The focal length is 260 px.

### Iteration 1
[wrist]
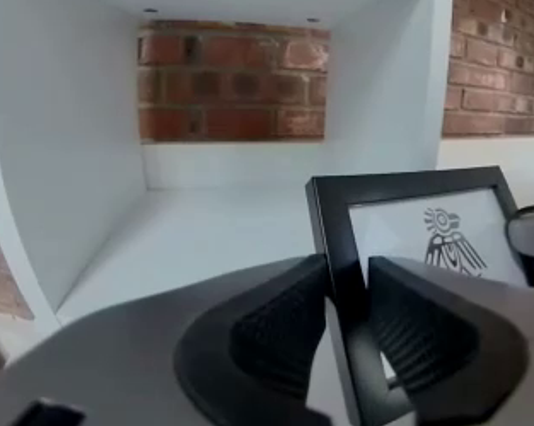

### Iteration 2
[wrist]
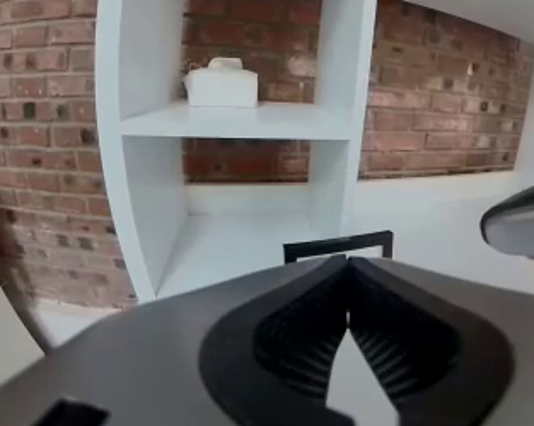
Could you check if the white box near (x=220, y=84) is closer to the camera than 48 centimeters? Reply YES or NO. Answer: YES.
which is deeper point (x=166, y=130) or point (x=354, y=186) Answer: point (x=354, y=186)
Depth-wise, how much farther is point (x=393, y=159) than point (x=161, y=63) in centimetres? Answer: 29.9
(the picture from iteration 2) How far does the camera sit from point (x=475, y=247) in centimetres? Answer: 43.8
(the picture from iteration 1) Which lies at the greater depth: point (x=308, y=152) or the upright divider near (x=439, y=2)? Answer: point (x=308, y=152)
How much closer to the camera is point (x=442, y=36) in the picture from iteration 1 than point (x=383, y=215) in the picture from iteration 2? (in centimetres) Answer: 48.4
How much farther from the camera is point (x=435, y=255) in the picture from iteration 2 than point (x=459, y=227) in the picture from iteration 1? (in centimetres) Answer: 32.5
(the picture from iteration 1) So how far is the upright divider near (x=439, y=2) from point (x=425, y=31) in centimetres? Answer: 2.0
